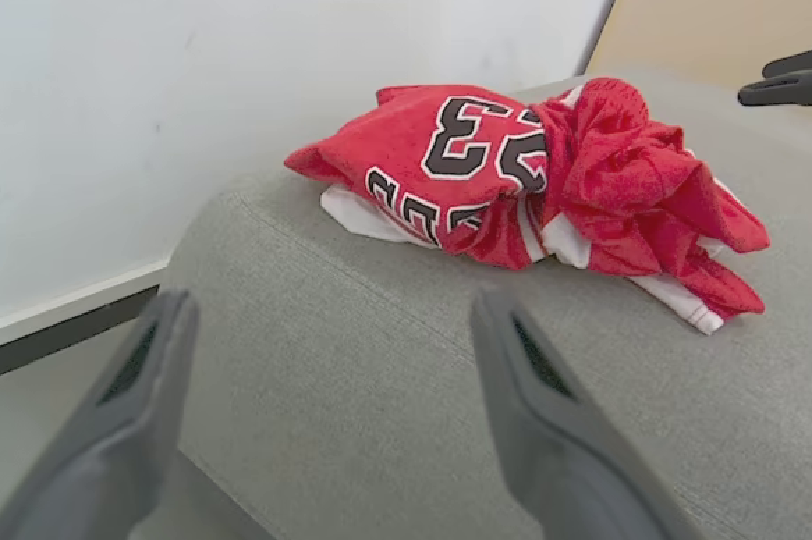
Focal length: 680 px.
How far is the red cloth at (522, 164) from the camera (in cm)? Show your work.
Real size ~ 25.9 cm
Edge pixels: (345, 125), (754, 216)
Size in pixels = sqrt((754 - 345)**2 + (216 - 125)**2) = 419 px
Depth = focal length * real size / size in pixels = 680 * 25.9 / 419 = 42.0 cm
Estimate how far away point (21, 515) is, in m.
0.068
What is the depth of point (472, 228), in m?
0.417
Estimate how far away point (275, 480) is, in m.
0.491
